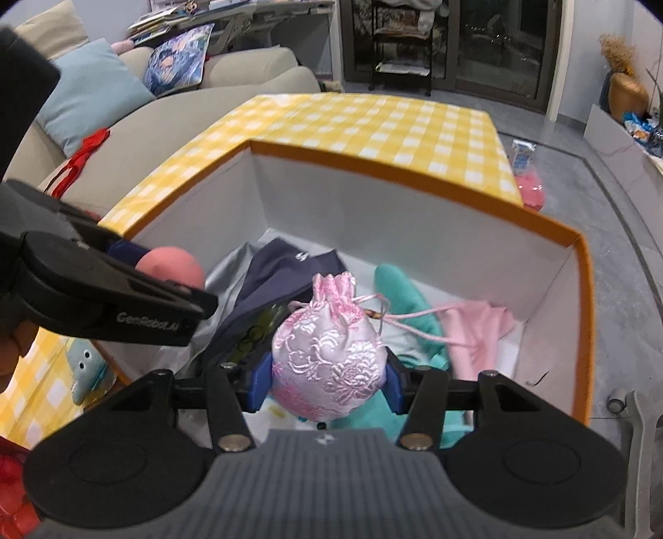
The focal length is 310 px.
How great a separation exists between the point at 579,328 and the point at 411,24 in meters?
2.175

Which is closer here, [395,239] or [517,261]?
[517,261]

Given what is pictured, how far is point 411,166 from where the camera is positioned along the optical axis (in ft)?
1.320

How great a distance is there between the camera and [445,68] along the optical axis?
5.733 ft

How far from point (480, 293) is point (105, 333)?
0.812 feet

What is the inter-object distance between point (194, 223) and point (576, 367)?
0.913 feet

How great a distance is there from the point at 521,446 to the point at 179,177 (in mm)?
525

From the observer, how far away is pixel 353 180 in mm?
223

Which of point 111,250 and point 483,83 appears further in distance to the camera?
point 483,83

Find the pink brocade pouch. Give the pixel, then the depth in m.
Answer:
[330,357], 0.115 m

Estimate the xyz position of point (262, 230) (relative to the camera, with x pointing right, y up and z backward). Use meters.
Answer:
(-0.067, 0.051, -0.317)

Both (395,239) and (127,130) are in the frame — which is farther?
(127,130)

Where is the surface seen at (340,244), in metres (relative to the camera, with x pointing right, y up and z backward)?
(0.013, 0.032, -0.283)

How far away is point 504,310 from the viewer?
22.2 centimetres

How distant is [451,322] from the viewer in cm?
21.1

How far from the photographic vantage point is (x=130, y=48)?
93.9cm

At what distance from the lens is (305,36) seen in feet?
5.771

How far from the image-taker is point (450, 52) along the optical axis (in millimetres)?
1632
